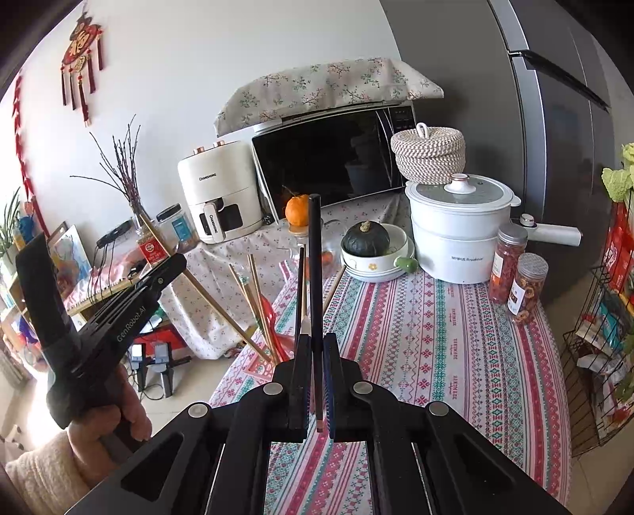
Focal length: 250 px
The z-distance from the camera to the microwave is 57.5 cm.
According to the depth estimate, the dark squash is 49.3 cm from the camera.
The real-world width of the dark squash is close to 10.0 cm.
